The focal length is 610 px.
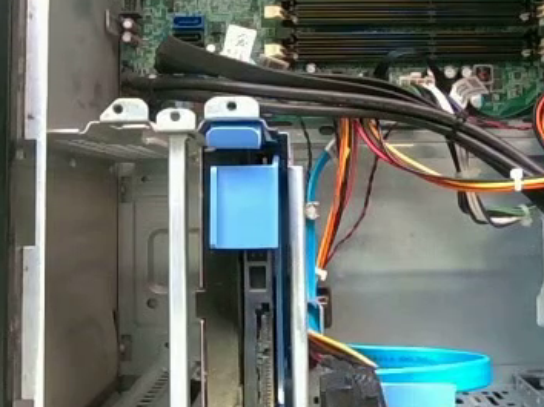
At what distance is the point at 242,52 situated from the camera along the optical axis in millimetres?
264

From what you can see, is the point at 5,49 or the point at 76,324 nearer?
the point at 5,49

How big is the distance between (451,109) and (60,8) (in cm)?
18.2

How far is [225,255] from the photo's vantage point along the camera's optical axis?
198mm

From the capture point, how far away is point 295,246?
0.668 feet

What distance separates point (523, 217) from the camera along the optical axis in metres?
0.307

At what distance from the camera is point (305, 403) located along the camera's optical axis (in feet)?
0.670

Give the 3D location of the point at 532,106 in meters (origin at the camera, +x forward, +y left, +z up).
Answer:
(0.315, -0.140, 0.052)

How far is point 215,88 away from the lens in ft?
0.870

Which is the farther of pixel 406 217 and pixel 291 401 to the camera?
pixel 406 217

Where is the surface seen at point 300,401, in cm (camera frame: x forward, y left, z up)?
(20.3, -1.0, -6.4)

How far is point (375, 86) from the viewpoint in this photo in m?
0.271

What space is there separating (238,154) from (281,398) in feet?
0.263

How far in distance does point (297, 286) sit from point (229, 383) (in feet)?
0.121

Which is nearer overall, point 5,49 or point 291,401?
point 5,49

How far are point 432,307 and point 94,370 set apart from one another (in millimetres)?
183

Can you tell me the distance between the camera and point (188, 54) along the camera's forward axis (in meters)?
0.269
